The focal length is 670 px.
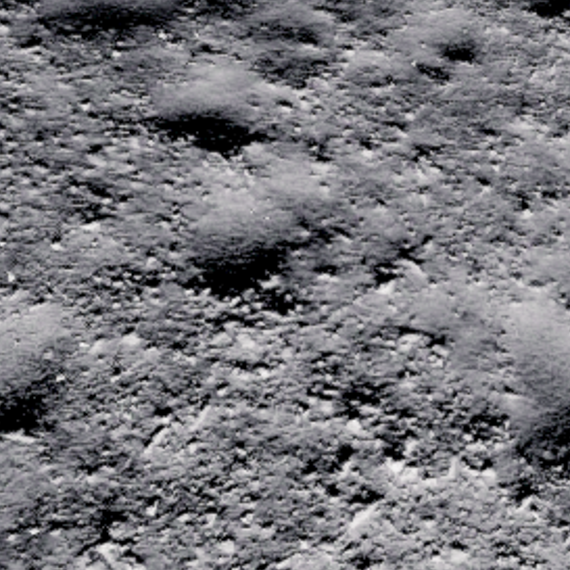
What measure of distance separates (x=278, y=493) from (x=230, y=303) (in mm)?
1049

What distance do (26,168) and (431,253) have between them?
2.53m

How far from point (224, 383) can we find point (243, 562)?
86cm

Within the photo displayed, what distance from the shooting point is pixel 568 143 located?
5.02m

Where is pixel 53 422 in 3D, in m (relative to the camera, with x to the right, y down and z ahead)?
(-1.09, 0.64, 3.46)

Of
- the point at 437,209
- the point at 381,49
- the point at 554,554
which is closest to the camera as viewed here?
the point at 554,554

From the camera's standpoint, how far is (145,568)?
3.27 m

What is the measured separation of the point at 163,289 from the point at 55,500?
3.78 ft

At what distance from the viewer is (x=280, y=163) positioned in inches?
173

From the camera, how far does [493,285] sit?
429cm

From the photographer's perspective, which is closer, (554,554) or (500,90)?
(554,554)

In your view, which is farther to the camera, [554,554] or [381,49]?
[381,49]

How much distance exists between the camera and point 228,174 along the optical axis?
169 inches

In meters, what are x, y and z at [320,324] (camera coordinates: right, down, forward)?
(0.23, 0.21, 3.94)

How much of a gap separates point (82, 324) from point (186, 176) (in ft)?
3.67

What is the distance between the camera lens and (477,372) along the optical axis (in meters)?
3.99

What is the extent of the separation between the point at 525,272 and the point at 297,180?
1.65 meters

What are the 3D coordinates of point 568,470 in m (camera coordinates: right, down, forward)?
(1.66, 1.06, 3.87)

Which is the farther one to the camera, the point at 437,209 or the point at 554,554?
the point at 437,209

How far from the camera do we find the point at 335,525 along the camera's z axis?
3.48 metres

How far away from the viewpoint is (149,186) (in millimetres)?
4133

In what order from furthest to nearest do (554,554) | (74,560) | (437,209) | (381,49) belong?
(381,49) → (437,209) → (554,554) → (74,560)

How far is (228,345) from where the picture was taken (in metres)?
3.79
